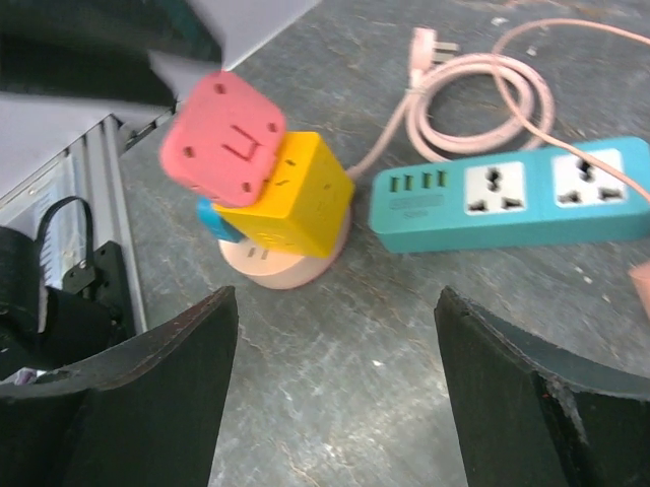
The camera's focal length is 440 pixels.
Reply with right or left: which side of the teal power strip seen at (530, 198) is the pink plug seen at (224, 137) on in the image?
left
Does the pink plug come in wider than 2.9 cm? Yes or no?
yes
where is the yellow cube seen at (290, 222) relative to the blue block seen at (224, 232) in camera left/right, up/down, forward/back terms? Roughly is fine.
right by 5 cm / up by 0 cm / back by 5 cm
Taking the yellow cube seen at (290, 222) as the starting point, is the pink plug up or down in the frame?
up
